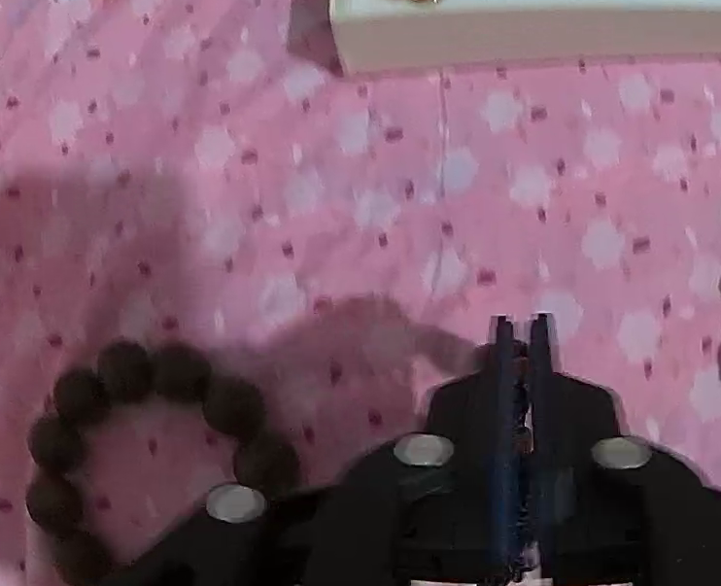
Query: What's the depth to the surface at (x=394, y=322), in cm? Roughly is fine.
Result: 19 cm.
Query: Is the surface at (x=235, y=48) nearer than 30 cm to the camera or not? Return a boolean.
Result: True
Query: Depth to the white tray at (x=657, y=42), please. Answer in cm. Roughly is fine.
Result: 19 cm.
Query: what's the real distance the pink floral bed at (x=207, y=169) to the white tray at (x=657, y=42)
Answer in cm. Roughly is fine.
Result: 17 cm.
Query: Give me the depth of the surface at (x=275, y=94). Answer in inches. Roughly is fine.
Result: 9 in.
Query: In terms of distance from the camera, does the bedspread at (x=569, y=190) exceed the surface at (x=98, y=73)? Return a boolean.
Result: False
